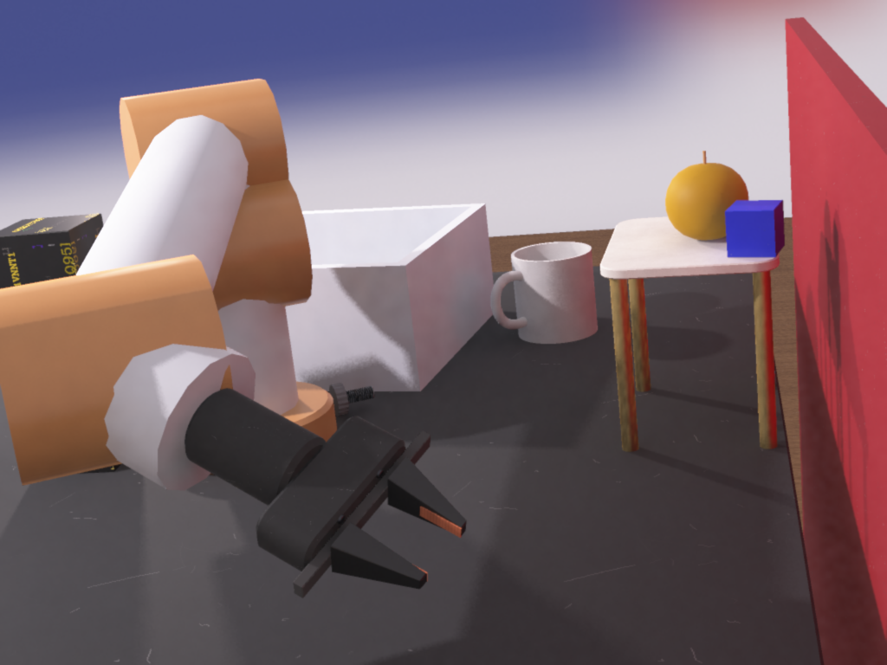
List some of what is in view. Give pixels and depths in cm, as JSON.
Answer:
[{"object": "mug", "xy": [550, 293], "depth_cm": 132.3}, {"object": "bolt", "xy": [348, 397], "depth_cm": 119.7}]

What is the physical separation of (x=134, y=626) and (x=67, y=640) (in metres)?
0.042

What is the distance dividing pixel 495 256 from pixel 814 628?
4.840m

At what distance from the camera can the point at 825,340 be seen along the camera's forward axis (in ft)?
3.758

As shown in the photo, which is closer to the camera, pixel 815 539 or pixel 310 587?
pixel 310 587

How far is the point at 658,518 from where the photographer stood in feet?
3.040

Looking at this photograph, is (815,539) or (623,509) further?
(815,539)

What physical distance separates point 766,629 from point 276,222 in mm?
503

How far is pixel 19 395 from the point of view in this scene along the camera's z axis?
0.682 metres

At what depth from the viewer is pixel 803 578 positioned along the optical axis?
0.822m

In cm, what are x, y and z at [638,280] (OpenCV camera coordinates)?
(16.6, -4.4, 114.7)

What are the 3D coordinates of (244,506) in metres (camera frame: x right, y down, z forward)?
(-0.151, 0.133, 1.024)

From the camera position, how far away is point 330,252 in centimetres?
150.2

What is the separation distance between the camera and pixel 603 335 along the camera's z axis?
4.416 feet

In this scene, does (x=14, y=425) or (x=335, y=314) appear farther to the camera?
(x=335, y=314)

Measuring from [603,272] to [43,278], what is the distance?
44.7 cm

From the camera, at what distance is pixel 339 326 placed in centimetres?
124.6

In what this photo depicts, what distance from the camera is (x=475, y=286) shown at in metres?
1.407
